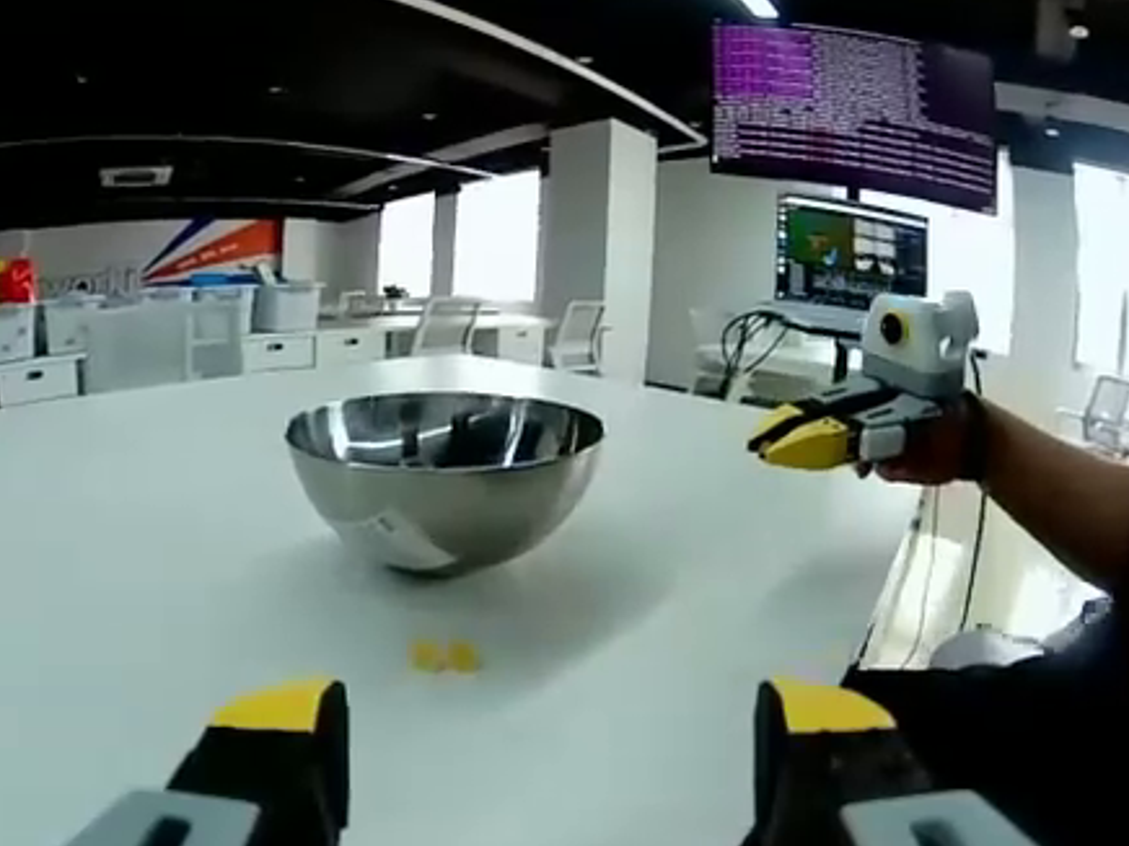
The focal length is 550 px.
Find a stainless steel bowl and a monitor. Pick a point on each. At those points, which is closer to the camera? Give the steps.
Stainless steel bowl: at (441, 482), depth ≈ 24.7 cm
Monitor: at (842, 107), depth ≈ 82.3 cm
Comparison: 24.7 < 82.3
Closer to the camera: stainless steel bowl
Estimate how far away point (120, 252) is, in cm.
515.9
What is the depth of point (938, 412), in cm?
30.4
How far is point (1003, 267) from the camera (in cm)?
314.7
